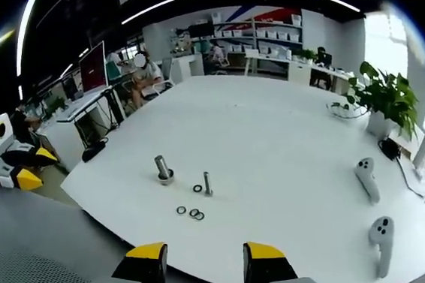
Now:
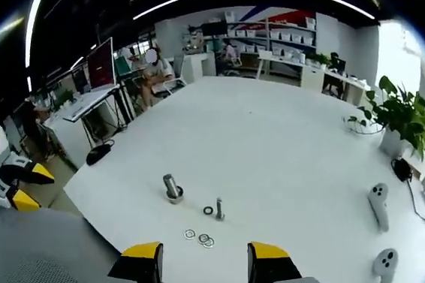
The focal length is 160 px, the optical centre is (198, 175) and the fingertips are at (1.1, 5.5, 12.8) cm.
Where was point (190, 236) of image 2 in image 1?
[181, 212]
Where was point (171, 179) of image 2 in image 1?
[162, 160]
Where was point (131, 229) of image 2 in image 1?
[126, 212]
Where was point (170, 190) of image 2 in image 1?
[161, 171]
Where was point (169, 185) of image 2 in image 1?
[160, 165]
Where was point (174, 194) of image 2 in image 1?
[165, 175]
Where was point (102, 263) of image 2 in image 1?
[101, 253]
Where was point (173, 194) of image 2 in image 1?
[164, 175]
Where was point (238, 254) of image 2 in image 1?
[228, 226]
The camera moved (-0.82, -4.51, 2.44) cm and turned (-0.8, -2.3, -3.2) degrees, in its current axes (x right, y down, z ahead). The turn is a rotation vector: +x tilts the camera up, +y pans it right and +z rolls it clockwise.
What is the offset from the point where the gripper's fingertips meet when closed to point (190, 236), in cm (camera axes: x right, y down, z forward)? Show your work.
In image 1: (181, 212)
Lens distortion: too large to triangulate
Depth by eye ~ 27.4 cm
Right of the camera ~ -1.4 cm
Down from the camera ~ 11.0 cm
From the fingertips = (right, down, depth) - fingertips = (-1.4, 11.0, 27.4) - (1.1, 5.5, 12.8) = (-2.5, 5.5, 14.6) cm
Between the fingers? no
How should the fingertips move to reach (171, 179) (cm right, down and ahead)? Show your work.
In image 1: (162, 160)
Lens distortion: small
With the camera's turn undone = (162, 160) rotated by (0.8, 2.3, 3.2) degrees = (170, 156)
Parallax in y = 156 - 179 = -23 px
Pixels from centre = 156 - 175 = -19 px
Depth = (focal length * move down - pixels from centre * move ahead) / parallax = (160 * (-4.51) - (-19) * 2.44) / (-23) = (-721.6 - (-46.36)) / (-23) = -675.24 / (-23) = 29.4 cm
Right of the camera ~ -4.9 cm
Down from the camera ~ 0.9 cm
From the fingertips = (right, down, depth) - fingertips = (-4.9, 0.9, 29.4) - (1.1, 5.5, 12.8) = (-6.0, -4.6, 16.6) cm
Between the fingers? no
